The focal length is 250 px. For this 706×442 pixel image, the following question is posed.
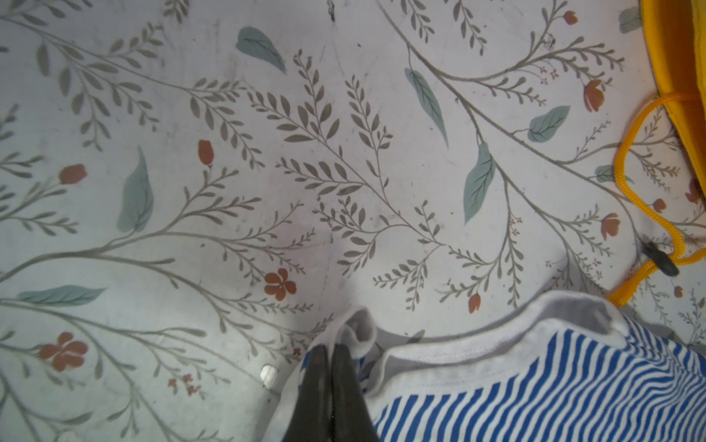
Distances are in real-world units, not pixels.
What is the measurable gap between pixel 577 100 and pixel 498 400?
165mm

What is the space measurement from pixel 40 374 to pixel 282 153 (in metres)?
0.132

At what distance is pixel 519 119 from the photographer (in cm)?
13.3

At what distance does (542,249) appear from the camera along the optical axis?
0.467 feet

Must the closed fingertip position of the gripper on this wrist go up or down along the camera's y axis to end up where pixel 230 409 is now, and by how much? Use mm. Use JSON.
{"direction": "down", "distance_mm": 33}

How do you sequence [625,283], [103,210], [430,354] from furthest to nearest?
[625,283], [430,354], [103,210]

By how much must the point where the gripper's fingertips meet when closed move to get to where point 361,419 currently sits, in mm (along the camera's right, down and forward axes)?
(7, -6, -35)

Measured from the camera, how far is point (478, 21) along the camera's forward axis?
12.4cm

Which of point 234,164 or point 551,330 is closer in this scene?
point 234,164

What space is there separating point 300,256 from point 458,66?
0.119m

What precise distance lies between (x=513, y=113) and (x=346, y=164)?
0.096 m

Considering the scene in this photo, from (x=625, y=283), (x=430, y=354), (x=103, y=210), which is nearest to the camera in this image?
(x=103, y=210)

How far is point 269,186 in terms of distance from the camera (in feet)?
0.368

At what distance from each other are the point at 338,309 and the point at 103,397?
4.23 inches

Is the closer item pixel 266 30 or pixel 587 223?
pixel 266 30

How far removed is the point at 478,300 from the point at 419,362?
0.149ft

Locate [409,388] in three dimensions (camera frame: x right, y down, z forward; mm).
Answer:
(40, 83, 129)

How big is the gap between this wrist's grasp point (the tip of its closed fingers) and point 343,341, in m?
0.024

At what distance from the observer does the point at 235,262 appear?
0.112m

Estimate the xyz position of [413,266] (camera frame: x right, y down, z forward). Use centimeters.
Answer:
(4.1, 2.3, 12.8)

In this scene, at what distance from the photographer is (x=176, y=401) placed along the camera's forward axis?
0.369 feet

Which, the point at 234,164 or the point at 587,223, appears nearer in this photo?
the point at 234,164

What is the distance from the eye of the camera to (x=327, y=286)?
120 mm

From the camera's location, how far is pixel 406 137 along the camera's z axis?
12.2 centimetres

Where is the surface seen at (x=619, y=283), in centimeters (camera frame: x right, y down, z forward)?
(17.9, 3.7, 15.4)

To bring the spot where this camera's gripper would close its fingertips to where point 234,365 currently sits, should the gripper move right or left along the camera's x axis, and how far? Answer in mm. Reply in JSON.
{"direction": "left", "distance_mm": 45}

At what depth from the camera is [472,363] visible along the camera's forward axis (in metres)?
0.137
